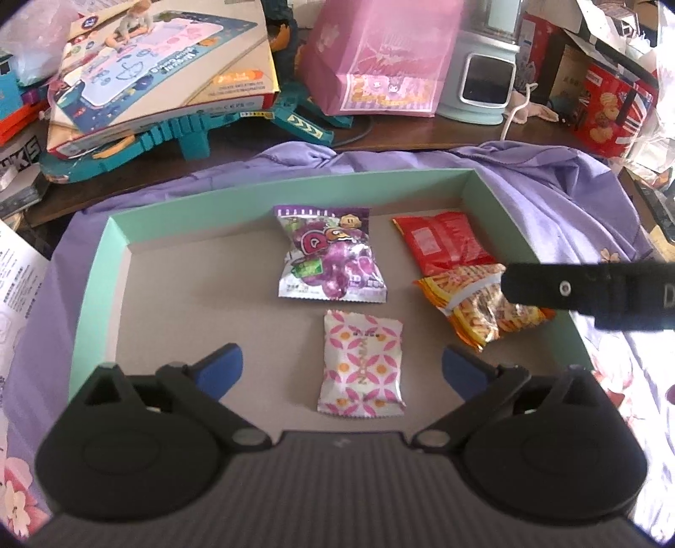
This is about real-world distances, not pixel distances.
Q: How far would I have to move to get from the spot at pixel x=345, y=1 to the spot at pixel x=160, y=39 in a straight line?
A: 24.0 cm
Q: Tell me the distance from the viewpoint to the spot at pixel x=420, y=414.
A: 20.7 cm
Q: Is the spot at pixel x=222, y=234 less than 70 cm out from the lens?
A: Yes
